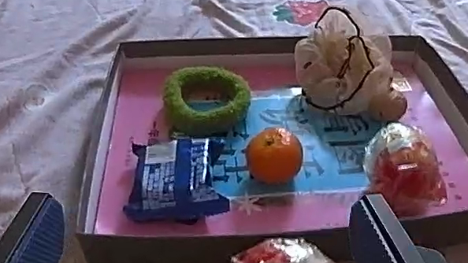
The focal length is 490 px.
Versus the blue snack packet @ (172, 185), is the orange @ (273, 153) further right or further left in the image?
Right.
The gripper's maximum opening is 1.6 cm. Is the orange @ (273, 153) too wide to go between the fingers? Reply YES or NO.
YES.
